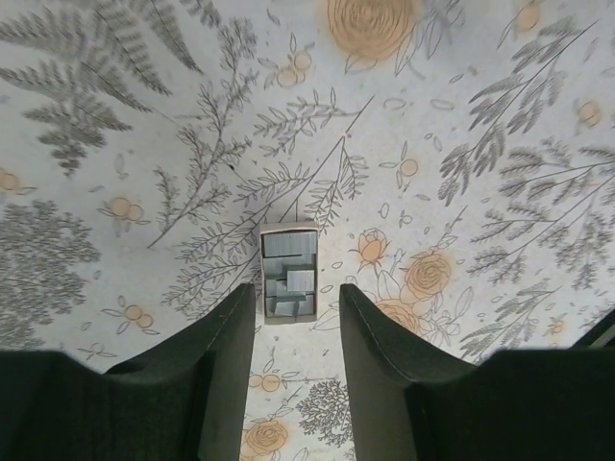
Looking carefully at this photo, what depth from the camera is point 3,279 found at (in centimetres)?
21.5

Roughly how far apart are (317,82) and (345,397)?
0.190m

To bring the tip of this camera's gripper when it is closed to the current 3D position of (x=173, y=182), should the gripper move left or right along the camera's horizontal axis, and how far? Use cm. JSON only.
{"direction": "left", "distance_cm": 6.5}

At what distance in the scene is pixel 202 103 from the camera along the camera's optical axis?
19.7 cm

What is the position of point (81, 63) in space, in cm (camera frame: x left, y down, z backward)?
(10.3, -7.6, -18.6)

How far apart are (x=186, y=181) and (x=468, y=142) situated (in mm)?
147

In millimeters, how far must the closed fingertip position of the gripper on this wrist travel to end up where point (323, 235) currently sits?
79

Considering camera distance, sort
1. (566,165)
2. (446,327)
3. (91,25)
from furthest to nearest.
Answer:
(446,327)
(566,165)
(91,25)

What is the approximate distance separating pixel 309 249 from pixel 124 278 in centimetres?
10.2

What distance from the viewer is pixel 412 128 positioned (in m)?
0.211

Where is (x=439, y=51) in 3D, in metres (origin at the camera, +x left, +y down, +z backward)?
(-0.064, -0.087, -0.200)

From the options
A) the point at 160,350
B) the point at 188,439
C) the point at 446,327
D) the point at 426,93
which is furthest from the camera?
the point at 446,327

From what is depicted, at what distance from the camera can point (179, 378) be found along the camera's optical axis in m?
0.061

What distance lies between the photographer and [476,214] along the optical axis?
23.0 centimetres

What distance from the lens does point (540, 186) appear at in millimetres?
229

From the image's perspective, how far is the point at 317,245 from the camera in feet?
0.743

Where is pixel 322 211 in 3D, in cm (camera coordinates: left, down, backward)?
(-0.8, -1.0, -22.1)

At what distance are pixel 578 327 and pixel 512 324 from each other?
4.6 centimetres

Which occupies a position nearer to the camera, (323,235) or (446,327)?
(323,235)

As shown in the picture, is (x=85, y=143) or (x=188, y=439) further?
(x=85, y=143)

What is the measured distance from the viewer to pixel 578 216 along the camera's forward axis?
237 millimetres

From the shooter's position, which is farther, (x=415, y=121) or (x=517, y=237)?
(x=517, y=237)

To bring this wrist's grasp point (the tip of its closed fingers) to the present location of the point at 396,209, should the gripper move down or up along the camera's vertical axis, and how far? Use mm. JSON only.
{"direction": "up", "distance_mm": 31}

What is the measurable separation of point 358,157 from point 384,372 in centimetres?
15.6

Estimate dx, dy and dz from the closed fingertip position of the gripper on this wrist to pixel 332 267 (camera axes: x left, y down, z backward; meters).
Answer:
(-0.017, 0.000, -0.083)

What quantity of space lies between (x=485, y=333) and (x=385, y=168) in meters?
0.127

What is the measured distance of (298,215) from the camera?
22.0 cm
